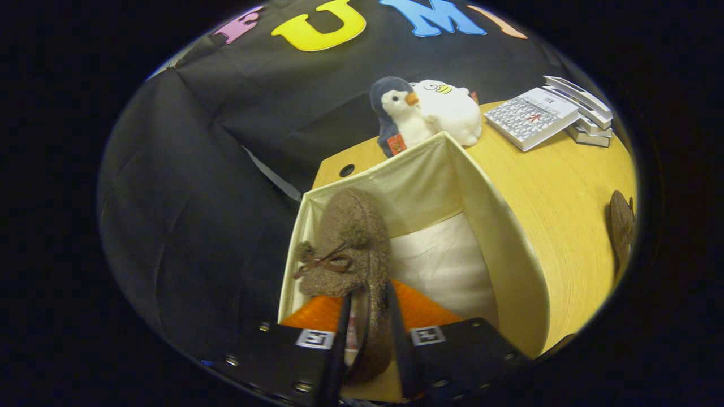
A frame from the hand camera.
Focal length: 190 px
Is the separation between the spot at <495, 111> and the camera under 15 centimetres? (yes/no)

No

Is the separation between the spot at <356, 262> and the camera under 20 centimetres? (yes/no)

Yes

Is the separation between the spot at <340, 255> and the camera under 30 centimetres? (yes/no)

Yes

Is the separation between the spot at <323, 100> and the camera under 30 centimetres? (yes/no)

No

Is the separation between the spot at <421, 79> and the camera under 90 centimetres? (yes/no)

Yes

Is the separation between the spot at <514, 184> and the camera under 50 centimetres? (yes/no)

Yes

